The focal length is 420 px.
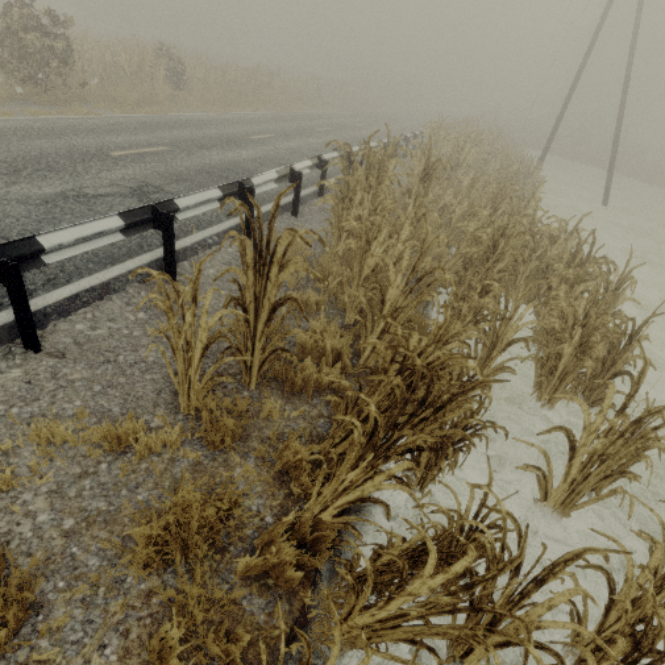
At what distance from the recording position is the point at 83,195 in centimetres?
733

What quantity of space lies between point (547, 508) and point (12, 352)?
17.5 feet

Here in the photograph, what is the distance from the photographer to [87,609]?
2.43 meters

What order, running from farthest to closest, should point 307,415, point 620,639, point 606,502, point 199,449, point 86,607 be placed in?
point 606,502
point 307,415
point 199,449
point 86,607
point 620,639

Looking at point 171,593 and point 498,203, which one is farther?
point 498,203

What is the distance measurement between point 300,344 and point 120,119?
12.3 meters

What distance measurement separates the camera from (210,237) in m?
7.13

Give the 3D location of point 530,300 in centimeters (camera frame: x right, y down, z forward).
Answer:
(363, -56, 753)

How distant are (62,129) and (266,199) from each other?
5.51 meters

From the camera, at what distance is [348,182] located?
25.1ft

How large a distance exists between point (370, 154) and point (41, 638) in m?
6.54

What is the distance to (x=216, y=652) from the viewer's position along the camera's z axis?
201 cm

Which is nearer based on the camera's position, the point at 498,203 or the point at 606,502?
the point at 606,502

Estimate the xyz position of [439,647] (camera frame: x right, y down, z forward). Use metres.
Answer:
(0.79, 2.34, 2.91)

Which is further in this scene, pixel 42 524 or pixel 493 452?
pixel 493 452

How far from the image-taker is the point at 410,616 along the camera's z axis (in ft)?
7.03

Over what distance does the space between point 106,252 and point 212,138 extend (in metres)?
8.62

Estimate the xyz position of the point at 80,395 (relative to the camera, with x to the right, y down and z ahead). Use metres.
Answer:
(-2.21, 0.58, 3.87)

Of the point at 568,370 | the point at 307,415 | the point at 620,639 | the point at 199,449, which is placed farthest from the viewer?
the point at 568,370

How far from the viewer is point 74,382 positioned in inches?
157

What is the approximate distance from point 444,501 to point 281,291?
3.66 metres
